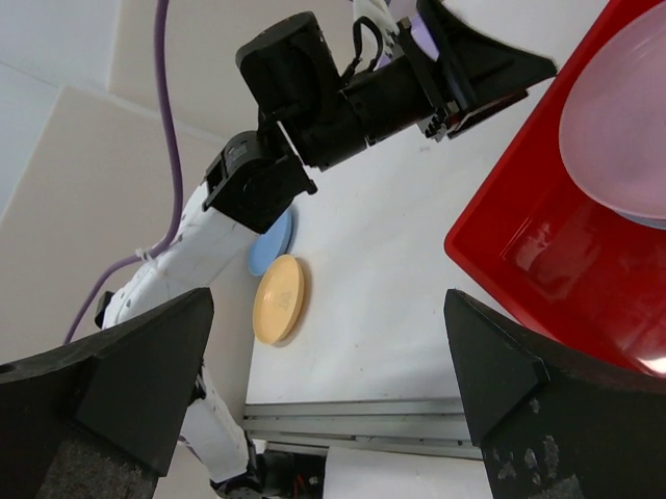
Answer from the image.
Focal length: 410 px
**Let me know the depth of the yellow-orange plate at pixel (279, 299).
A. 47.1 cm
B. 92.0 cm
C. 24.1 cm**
B

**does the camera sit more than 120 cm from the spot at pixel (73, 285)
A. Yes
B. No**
B

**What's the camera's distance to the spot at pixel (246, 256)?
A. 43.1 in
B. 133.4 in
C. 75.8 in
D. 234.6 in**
A

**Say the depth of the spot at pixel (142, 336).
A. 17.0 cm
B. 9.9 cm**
B

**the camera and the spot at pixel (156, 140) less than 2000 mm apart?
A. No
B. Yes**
B

